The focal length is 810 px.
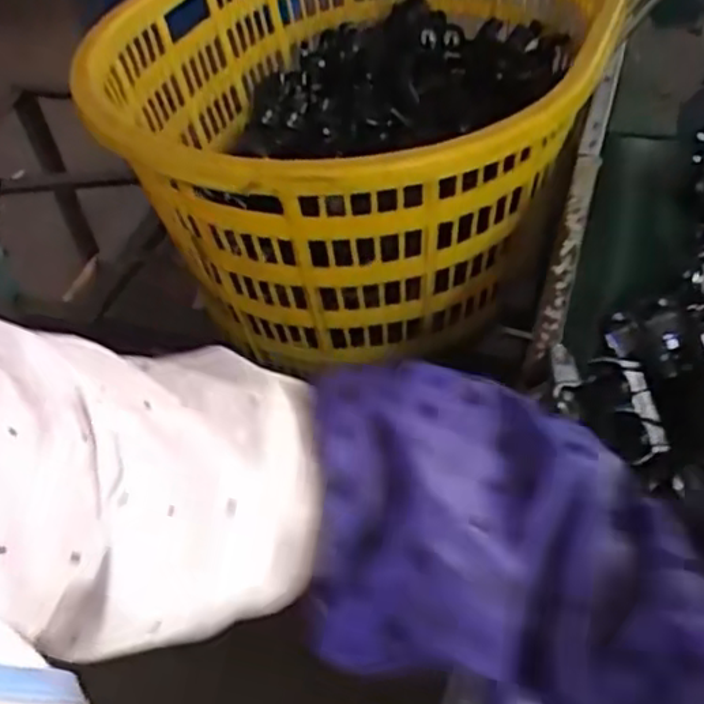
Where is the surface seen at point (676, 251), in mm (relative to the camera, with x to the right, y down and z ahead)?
(230, -72, 557)

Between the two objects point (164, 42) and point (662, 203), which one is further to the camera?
point (164, 42)

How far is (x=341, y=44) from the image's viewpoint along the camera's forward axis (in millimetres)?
1073

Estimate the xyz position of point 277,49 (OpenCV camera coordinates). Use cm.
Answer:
(-9.6, -39.6, 107.6)

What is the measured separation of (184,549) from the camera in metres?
0.251

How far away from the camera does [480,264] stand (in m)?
0.769

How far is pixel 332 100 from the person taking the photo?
1.059m

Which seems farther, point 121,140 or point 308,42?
point 308,42

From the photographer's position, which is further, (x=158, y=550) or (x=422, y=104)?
(x=422, y=104)

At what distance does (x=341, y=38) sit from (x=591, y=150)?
48.8cm

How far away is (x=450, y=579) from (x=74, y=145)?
1396 mm

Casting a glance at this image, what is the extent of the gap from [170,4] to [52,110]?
0.662 meters

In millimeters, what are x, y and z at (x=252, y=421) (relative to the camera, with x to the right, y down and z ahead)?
(-32, 23, 267)

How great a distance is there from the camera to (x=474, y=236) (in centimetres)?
70.4

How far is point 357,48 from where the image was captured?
107.3 cm

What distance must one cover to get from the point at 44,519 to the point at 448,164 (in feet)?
1.394

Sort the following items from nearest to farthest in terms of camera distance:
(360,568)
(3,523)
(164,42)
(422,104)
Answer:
(3,523) → (360,568) → (164,42) → (422,104)

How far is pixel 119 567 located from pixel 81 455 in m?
0.035

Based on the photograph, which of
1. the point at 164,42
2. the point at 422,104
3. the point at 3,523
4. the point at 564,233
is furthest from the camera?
the point at 422,104

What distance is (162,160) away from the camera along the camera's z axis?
63.0cm

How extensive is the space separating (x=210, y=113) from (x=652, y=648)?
894mm

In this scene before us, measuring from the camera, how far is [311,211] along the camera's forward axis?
649mm

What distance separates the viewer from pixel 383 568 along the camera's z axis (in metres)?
0.261
